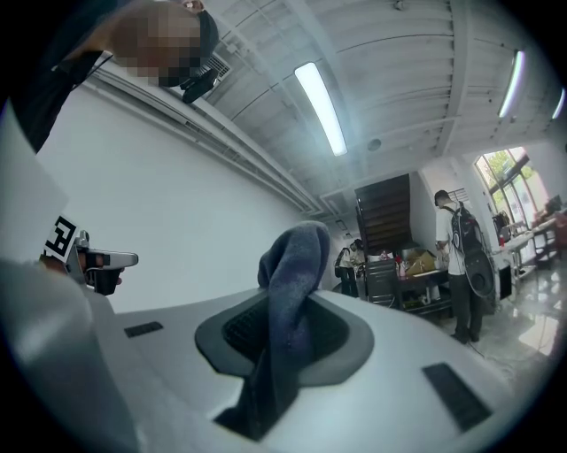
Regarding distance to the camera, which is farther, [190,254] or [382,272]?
[382,272]

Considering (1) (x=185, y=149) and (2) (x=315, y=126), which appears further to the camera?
(2) (x=315, y=126)

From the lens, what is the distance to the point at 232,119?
1.346 m

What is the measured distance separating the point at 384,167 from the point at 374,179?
28.6cm

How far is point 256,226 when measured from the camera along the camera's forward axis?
6.064 ft

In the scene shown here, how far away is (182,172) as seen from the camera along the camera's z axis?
1.099 meters

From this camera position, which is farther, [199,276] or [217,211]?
[217,211]

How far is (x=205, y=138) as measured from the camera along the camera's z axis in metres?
1.313

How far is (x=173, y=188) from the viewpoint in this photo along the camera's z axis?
3.303 ft

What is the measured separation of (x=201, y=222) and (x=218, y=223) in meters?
0.193

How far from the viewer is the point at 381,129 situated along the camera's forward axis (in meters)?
1.426

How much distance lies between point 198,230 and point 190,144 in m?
1.008

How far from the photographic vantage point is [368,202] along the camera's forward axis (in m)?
2.781

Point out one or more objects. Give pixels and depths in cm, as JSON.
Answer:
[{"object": "cloth", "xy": [289, 284], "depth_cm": 9.2}]

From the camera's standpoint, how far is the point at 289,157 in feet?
6.606

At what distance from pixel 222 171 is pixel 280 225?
50.76 inches

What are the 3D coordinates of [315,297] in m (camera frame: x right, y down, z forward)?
(0.021, 0.053, 0.085)

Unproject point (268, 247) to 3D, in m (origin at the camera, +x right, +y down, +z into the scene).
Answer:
(-0.259, 0.366, 1.968)
